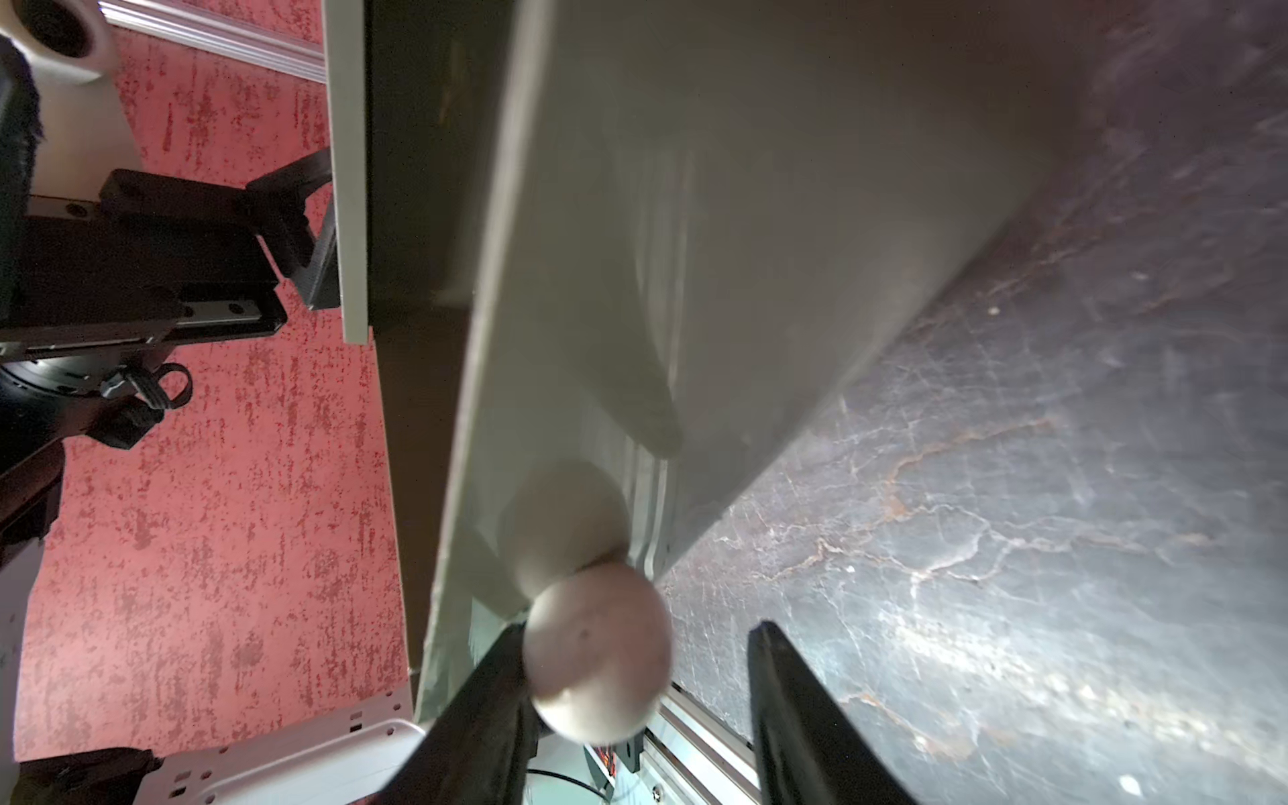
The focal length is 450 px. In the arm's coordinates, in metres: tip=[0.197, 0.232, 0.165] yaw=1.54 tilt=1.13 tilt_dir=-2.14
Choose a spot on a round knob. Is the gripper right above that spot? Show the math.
Round knob: pixel (598, 655)
Spot straight below the gripper: (1001, 544)
Gap right in the image ≈ 0.011 m (as if seen from straight overhead; perspective puts the point's pixel left of the landing spot)
Gap up in the image ≈ 0.007 m (as if seen from straight overhead; perspective puts the point's pixel below the landing spot)
Image right, in the arm's axes = (cos(yaw), sin(yaw)) = (cos(1.54), sin(1.54)) = (0.031, 1.000)
Image up, in the arm's axes = (-sin(yaw), cos(yaw)) = (-1.000, 0.031)
Move = gap right · image right + gap up · image up = 0.011 · (0.031, 1.000) + 0.007 · (-1.000, 0.031) = (-0.007, 0.011) m
Goal = tip + move = (0.197, 0.232) + (-0.007, 0.011) = (0.190, 0.243) m
Distance to move = √((-0.007)² + 0.011²) = 0.013 m
Lined up (within 0.02 m)? 0.013 < 0.02, so yes
